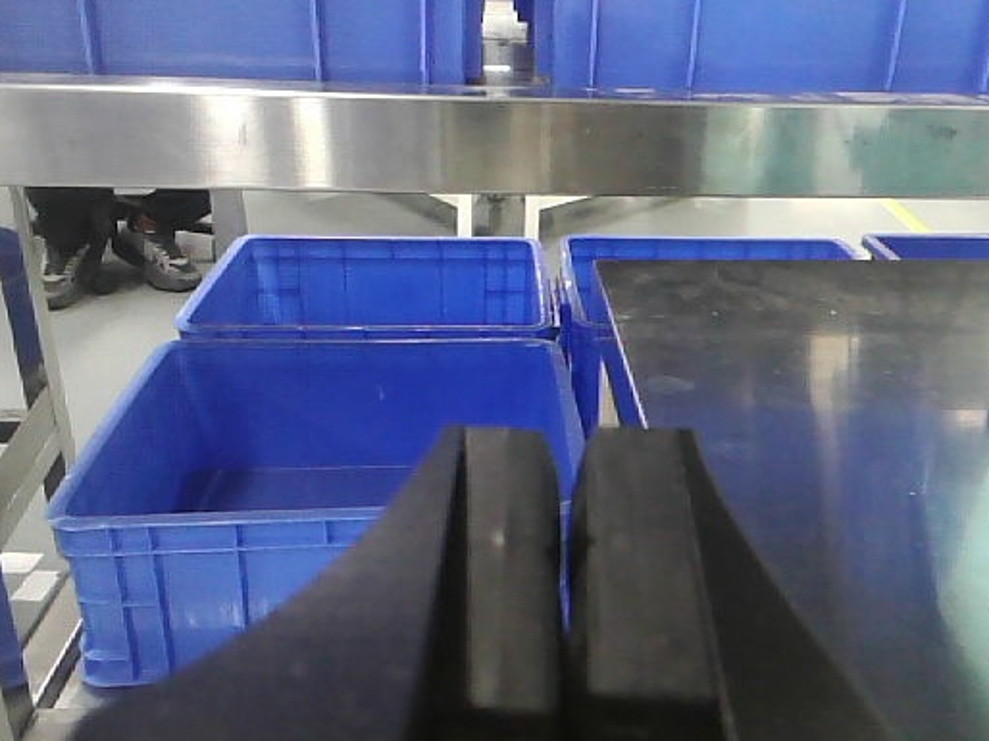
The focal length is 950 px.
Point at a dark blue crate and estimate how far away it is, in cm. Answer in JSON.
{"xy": [245, 459], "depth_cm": 103.5}
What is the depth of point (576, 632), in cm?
8.6
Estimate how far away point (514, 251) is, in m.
1.308
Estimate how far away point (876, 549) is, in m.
0.355
